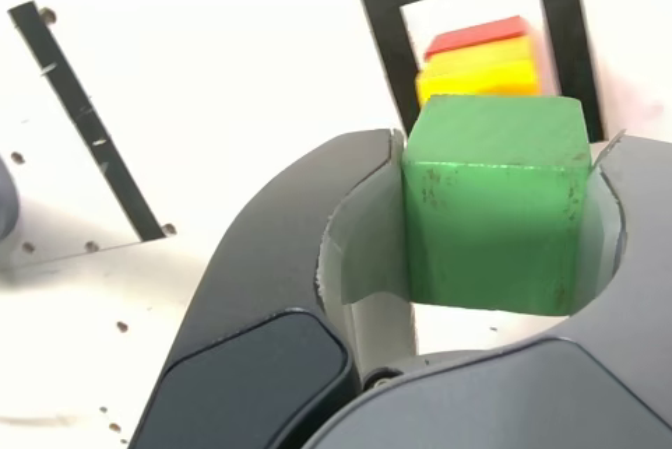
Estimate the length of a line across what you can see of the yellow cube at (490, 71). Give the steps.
Physical span ≈ 4.0 cm
Edges: (417, 84), (534, 64)
Span in the image = √((534 − 417)² + (84 − 64)²) = 119 px
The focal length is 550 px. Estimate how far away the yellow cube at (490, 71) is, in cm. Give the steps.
Depth = focal length × physical span ÷ span in the image = 550 × 4.0 ÷ 119 = 18.5 cm
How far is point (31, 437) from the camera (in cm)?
47.4
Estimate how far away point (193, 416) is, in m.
0.064
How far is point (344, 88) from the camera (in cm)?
28.0
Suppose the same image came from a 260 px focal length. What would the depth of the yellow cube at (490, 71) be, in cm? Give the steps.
Depth = focal length × physical span ÷ span in the image = 260 × 4.0 ÷ 119 = 8.7 cm
